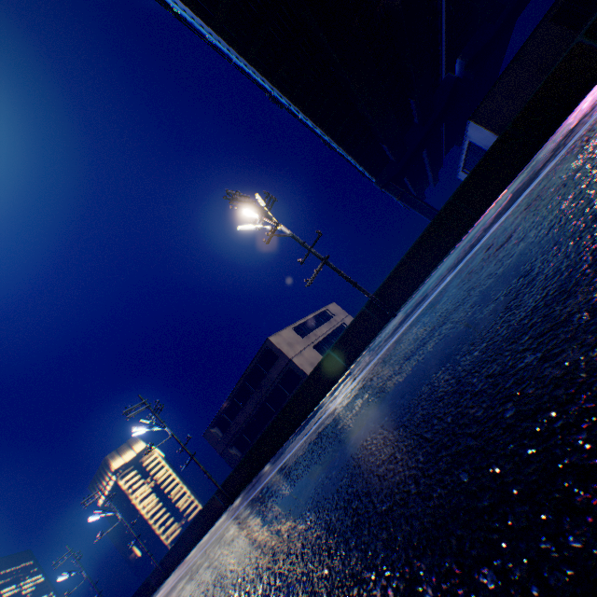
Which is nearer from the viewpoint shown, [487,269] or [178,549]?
[487,269]

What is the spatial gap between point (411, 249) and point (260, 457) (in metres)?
14.6

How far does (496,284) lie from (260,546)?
108 inches

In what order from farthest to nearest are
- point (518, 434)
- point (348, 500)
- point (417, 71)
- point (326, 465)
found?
point (417, 71) > point (326, 465) > point (348, 500) > point (518, 434)

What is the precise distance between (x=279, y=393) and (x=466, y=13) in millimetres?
48606

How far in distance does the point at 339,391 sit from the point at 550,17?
24304 mm

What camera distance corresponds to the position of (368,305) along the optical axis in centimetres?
1354

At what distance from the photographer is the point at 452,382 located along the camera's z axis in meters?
1.42

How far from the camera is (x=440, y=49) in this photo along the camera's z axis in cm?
3312

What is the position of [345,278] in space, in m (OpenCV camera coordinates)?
(2.11, -0.90, 13.40)

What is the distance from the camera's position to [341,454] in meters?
2.34

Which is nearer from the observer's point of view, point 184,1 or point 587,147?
point 587,147

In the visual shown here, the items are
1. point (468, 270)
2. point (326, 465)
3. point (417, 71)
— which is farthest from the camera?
point (417, 71)

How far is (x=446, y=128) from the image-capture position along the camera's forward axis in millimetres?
64812

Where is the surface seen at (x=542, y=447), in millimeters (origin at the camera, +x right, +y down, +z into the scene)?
(545, 333, 667)

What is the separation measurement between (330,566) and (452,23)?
49921 millimetres

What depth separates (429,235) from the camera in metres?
12.0

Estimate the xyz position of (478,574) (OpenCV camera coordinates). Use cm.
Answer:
(35, 53, 58)

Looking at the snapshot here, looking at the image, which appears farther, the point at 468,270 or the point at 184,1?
the point at 184,1

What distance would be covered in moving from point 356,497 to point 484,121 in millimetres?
24370

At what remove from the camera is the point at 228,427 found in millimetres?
33125

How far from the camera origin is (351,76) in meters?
20.9

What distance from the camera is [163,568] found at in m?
24.6
